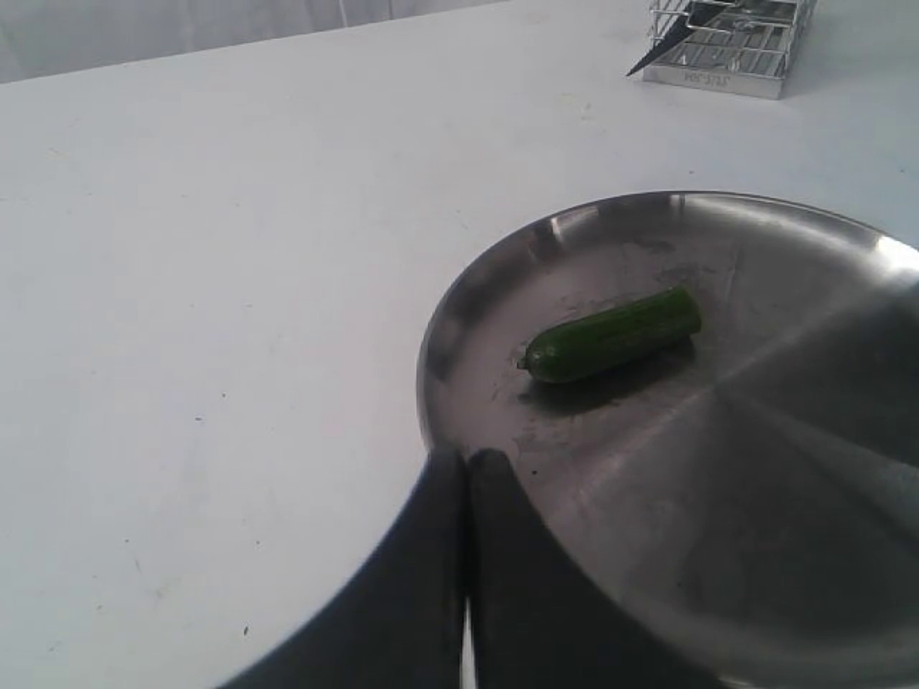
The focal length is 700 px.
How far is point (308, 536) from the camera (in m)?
0.269
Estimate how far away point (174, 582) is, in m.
0.261
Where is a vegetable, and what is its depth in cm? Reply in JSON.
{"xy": [609, 333], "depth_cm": 30.6}
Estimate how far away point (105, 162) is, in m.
0.510
